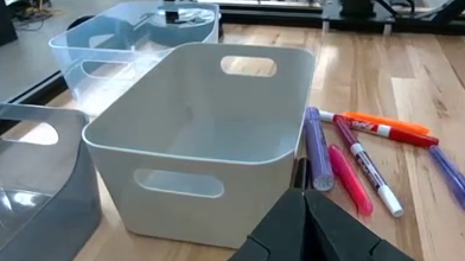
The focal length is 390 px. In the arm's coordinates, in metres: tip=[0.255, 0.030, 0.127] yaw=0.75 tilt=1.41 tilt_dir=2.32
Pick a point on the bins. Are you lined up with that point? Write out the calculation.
Bins: at (235, 205)
Spot straight below the gripper: below the image
Offset right in the image ≈ -0.036 m
Offset up in the image ≈ 0.113 m
Image right, in the arm's axes = (cos(yaw), sin(yaw)) = (cos(0.75), sin(0.75)) = (0.732, 0.682)
Image up, in the arm's axes = (-sin(yaw), cos(yaw)) = (-0.682, 0.732)
Move = offset right × image right + offset up × image up = -0.036 × (0.732, 0.682) + 0.113 × (-0.682, 0.732) = (-0.103, 0.058) m
Goal = tip + move = (0.255, 0.030) + (-0.103, 0.058) = (0.152, 0.088) m
Length of the move = √((-0.103)² + 0.058²) = 0.118 m
Lined up (within 0.02 m)? 0.118 ≥ 0.02, so no
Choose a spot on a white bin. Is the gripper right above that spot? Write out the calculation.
White bin: at (199, 140)
Spot straight below the gripper: below the image
Offset right in the image ≈ -0.091 m
Offset up in the image ≈ 0.273 m
Image right, in the arm's axes = (cos(yaw), sin(yaw)) = (cos(0.75), sin(0.75)) = (0.732, 0.682)
Image up, in the arm's axes = (-sin(yaw), cos(yaw)) = (-0.682, 0.732)
Move = offset right × image right + offset up × image up = -0.091 × (0.732, 0.682) + 0.273 × (-0.682, 0.732) = (-0.253, 0.138) m
Goal = tip + move = (0.255, 0.030) + (-0.253, 0.138) = (0.002, 0.168) m
Length of the move = √((-0.253)² + 0.138²) = 0.288 m
Lined up (within 0.02 m)? 0.288 ≥ 0.02, so no
